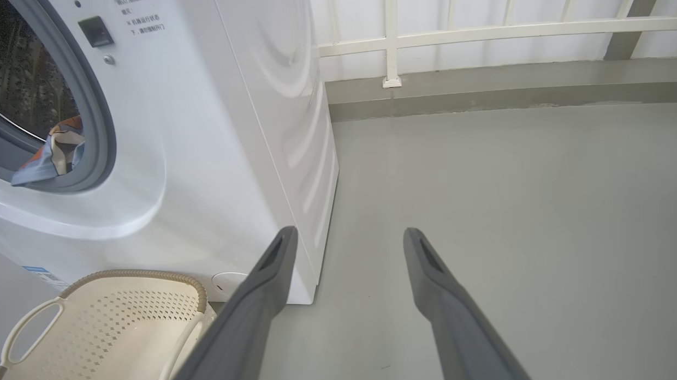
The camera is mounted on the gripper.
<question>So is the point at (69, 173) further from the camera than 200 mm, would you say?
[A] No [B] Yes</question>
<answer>[B] Yes</answer>
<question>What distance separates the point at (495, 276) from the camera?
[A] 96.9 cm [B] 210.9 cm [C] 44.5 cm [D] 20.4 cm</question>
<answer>[C] 44.5 cm</answer>
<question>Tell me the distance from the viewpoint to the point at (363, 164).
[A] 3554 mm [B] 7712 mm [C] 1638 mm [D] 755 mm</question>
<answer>[D] 755 mm</answer>
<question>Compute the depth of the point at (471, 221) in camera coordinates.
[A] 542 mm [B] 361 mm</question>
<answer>[A] 542 mm</answer>
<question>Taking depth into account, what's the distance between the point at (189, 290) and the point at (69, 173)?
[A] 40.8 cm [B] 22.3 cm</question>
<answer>[B] 22.3 cm</answer>
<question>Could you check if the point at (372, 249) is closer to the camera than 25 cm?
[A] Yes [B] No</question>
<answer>[B] No</answer>
